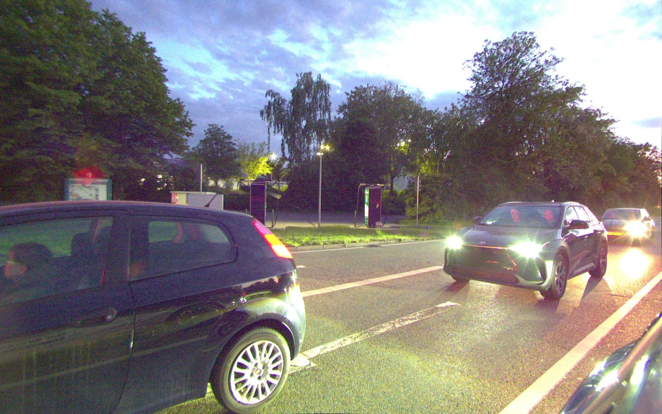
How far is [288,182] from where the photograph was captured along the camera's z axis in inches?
1403

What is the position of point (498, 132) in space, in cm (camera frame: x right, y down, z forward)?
(1643, -643, 3272)

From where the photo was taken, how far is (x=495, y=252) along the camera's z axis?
563cm

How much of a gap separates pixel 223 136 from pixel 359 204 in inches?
856

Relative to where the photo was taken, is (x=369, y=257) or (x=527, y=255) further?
(x=369, y=257)

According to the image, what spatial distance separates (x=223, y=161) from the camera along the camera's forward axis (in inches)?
1769

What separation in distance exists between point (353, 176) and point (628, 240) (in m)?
23.1

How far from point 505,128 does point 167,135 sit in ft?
98.5

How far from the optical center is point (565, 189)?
3861 centimetres

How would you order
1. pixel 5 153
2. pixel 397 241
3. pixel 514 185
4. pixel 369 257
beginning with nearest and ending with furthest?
pixel 369 257 → pixel 397 241 → pixel 5 153 → pixel 514 185

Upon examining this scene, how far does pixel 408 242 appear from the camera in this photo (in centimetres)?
1328

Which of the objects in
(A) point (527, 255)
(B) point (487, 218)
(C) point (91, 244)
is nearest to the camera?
(C) point (91, 244)

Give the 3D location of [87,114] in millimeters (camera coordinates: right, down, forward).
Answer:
(-13019, -4640, 18655)

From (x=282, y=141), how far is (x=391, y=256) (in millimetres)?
27894

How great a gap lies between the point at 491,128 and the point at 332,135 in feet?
54.6

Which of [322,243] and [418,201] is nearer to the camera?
[322,243]

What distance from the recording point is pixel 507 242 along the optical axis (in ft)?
18.3

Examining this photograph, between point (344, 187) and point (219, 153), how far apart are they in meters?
19.1

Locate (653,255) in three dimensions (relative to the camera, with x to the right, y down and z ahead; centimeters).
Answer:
(979, 152, 1024)

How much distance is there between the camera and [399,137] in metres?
43.9

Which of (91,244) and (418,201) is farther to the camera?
(418,201)

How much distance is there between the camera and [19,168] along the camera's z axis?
18.5 meters

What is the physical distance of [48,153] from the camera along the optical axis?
19.6 metres
